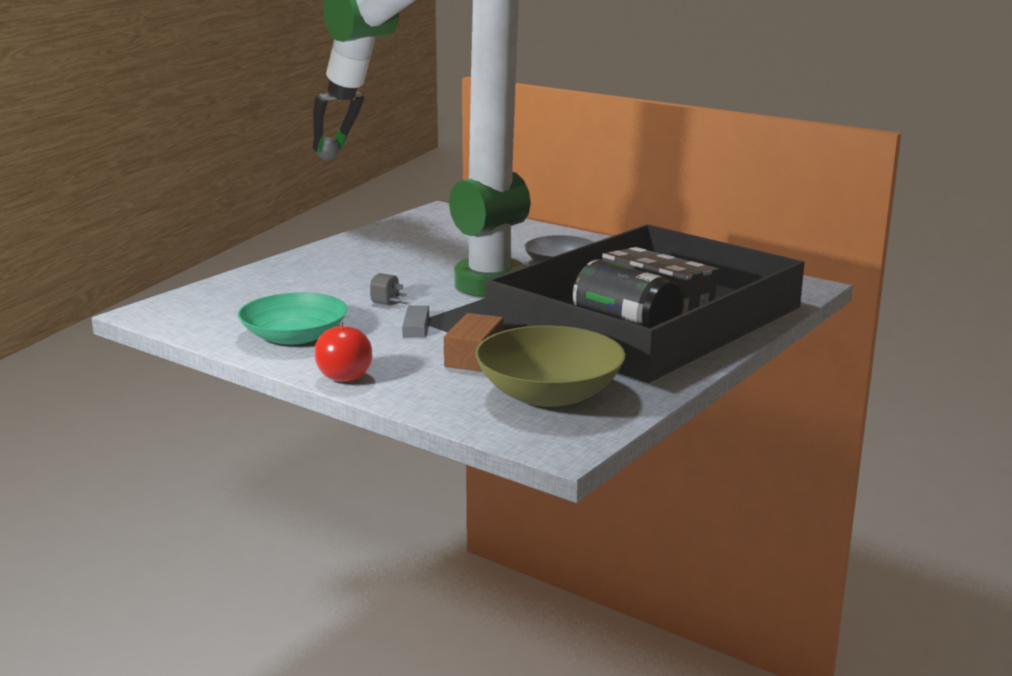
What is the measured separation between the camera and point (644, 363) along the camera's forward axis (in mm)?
1618

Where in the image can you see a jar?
(627, 294)

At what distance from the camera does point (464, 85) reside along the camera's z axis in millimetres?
2474

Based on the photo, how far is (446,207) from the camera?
242.7cm

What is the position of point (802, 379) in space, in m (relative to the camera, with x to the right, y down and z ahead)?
(0.541, 0.076, 2.218)

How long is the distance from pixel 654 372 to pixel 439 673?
1.093m

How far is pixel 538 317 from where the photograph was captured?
5.673ft

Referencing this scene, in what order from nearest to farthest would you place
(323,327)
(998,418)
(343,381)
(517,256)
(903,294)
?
(343,381), (323,327), (517,256), (998,418), (903,294)

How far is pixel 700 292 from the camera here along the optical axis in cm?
185.0

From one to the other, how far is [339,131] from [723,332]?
2.887 ft

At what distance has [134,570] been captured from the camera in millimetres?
2803

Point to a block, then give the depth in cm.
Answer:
[469, 339], 164.5 cm

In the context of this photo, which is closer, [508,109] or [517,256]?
[508,109]

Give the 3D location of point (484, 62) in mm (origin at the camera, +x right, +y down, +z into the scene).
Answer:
(-33, -411, 1815)

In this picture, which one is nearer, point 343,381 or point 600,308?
point 343,381

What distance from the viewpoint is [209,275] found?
476.0cm

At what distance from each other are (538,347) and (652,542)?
1011 millimetres

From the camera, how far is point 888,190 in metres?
2.017

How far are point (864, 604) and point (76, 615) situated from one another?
1.728 metres
